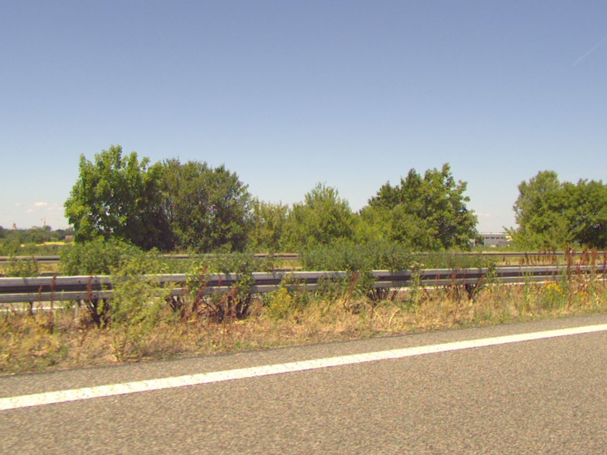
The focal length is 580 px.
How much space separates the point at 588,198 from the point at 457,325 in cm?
5775

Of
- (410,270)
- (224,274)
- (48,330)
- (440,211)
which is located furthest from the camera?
(440,211)

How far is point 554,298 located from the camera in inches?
456

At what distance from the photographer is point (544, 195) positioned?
63541 millimetres

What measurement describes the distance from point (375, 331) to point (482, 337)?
1.37 m

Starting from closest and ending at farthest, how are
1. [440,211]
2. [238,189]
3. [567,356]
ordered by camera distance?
[567,356] < [238,189] < [440,211]

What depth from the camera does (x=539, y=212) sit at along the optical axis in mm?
63682

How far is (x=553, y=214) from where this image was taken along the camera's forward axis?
59.3 meters

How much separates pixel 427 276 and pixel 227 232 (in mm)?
25272

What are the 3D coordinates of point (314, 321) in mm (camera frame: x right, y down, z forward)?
(131, 1253, 8145)

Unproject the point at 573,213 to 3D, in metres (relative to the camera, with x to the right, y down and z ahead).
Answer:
(26.20, -1.37, 61.02)

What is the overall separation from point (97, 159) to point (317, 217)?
50.7 ft

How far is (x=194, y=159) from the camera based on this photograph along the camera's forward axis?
36.8m

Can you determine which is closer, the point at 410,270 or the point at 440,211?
the point at 410,270

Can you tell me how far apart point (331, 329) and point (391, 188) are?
4211cm

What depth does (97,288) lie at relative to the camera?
6298 mm

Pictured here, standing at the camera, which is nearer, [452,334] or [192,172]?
[452,334]

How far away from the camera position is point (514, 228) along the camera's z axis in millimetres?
55661

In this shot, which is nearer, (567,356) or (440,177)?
(567,356)

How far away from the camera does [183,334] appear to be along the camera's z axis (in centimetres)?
709

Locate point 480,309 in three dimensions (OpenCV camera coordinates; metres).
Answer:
(2.93, 1.32, 10.22)

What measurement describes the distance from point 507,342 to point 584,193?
58.9 meters

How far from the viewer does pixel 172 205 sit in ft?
111
